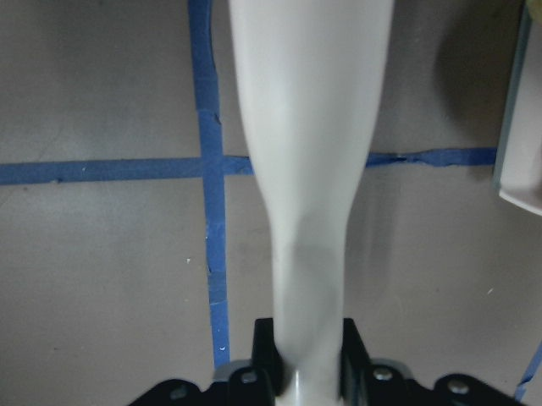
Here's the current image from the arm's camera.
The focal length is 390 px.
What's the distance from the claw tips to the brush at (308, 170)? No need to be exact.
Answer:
Looks like 8 centimetres.
